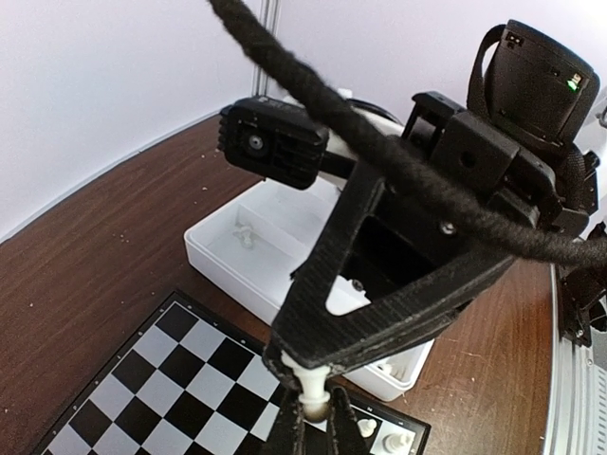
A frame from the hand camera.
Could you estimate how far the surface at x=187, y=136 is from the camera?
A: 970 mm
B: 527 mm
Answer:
B
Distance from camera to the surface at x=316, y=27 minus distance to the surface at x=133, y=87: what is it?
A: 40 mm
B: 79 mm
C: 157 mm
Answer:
C
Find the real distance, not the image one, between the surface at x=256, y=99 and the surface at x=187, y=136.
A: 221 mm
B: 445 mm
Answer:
B
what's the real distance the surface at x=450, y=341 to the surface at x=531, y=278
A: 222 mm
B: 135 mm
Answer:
A
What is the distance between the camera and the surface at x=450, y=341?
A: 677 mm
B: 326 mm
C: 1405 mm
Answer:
B
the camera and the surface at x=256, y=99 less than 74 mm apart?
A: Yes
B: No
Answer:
B
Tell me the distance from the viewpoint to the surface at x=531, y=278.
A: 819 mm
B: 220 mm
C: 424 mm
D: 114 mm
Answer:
C
